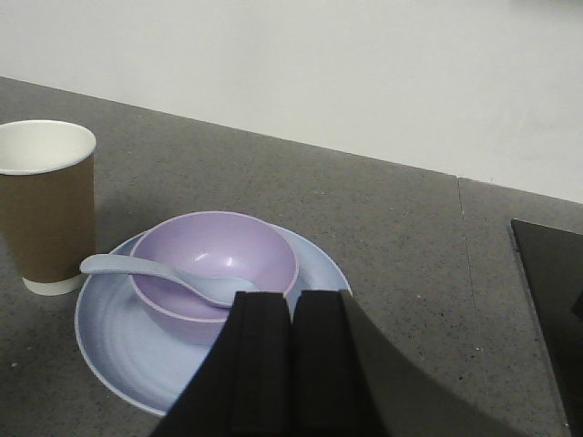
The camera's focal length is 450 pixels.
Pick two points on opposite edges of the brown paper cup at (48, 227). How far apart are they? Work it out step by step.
True span ≈ 14.7 cm
Opposite edges: (48, 120), (48, 294)
Apparent span = 294 − 120 = 174 px
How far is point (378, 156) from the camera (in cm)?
69.3
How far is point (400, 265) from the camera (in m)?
0.48
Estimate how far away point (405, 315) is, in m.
0.42
